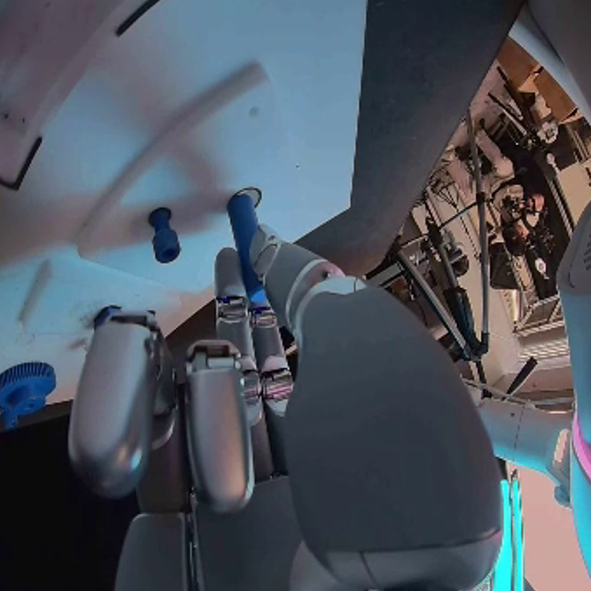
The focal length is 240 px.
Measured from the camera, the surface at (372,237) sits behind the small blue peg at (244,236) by 24.5 cm.
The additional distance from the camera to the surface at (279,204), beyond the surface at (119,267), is 5.1 cm.
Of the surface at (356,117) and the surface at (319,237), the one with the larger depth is the surface at (319,237).
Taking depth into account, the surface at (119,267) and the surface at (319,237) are 20.7 cm apart.
